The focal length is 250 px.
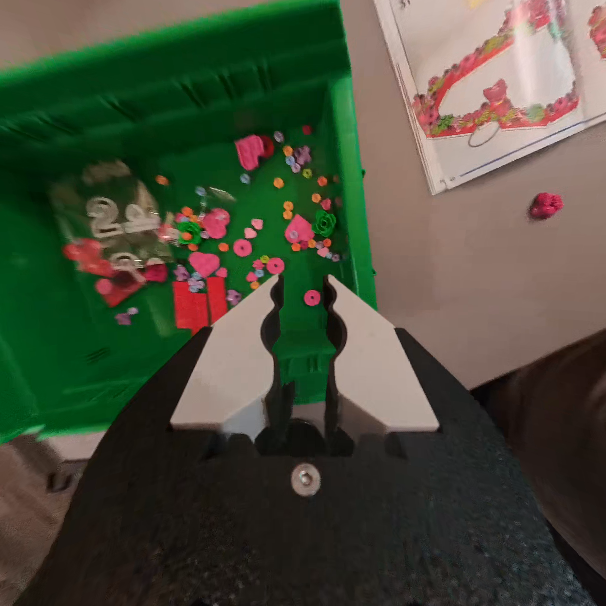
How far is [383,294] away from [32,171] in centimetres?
32.5

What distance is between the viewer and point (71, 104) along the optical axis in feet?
0.50

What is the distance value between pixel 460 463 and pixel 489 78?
0.27 m

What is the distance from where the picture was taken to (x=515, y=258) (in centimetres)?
24.1

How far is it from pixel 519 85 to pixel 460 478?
0.28 meters

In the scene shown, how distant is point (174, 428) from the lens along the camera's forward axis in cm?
6.2

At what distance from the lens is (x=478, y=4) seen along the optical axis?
0.18m

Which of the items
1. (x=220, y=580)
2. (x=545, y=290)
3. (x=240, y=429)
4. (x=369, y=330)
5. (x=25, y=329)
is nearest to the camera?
(x=220, y=580)

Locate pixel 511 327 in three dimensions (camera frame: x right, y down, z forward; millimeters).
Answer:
(212, 24, 258)

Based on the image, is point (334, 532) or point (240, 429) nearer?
point (334, 532)

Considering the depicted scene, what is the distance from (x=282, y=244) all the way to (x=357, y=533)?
222 mm

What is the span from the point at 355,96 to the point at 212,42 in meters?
0.13

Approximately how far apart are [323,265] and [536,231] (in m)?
0.20

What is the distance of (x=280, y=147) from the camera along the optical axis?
0.729ft

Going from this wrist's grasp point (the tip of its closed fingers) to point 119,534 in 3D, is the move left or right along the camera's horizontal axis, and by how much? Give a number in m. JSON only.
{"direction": "left", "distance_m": 0.031}

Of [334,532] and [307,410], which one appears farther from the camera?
[307,410]

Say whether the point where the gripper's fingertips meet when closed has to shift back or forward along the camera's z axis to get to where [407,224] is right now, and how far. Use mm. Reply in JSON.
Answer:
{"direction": "forward", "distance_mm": 85}

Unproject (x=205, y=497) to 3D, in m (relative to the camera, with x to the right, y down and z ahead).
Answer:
(-0.018, 0.036, 0.047)

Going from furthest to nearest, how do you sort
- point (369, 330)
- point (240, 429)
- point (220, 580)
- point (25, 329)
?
1. point (25, 329)
2. point (369, 330)
3. point (240, 429)
4. point (220, 580)

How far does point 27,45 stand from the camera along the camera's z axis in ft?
0.70

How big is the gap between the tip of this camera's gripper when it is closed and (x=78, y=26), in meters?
0.28

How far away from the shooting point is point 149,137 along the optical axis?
0.20 m

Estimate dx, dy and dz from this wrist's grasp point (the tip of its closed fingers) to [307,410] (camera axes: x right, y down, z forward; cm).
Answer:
(0.5, 13.7, 13.7)

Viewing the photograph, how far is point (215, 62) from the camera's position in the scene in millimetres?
141

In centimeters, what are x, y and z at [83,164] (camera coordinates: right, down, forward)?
(-18.7, -11.8, 21.6)

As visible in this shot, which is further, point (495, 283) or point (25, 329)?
point (495, 283)

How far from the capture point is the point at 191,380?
74 millimetres
